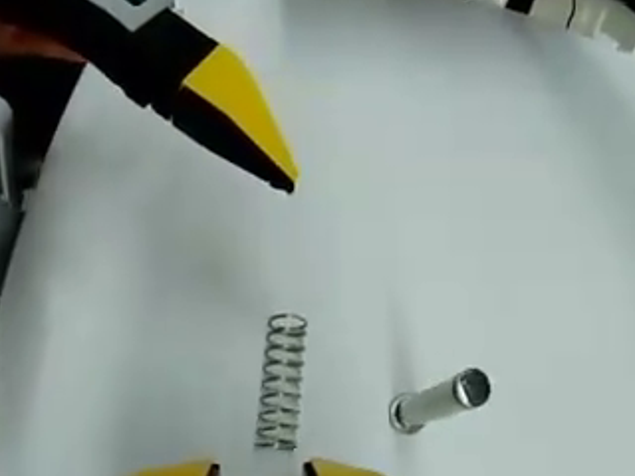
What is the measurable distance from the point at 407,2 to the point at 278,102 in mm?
201

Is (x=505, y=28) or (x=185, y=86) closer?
(x=185, y=86)

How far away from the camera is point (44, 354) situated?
14.5cm

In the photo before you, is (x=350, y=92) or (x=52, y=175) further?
(x=350, y=92)

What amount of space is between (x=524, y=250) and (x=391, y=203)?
0.076 meters

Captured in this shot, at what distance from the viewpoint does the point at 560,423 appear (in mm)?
157

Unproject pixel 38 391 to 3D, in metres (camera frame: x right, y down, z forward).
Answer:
(-0.113, 0.062, 0.136)

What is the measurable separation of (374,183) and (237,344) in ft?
0.348

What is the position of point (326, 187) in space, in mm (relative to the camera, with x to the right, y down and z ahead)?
(5, -25, 207)

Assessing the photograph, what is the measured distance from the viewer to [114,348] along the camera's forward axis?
0.151 m

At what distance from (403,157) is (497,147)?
6.9cm

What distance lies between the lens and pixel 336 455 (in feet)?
0.464

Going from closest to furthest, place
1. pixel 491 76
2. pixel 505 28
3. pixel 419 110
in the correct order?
pixel 419 110, pixel 491 76, pixel 505 28

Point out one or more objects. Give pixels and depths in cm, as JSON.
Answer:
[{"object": "spring", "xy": [280, 379], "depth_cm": 15.4}, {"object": "pin", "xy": [447, 401], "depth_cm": 10.9}]

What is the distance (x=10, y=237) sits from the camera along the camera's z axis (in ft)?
0.571

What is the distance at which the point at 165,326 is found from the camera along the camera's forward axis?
159 mm

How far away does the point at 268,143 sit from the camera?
4.70 inches

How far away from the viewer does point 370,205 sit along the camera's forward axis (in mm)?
204
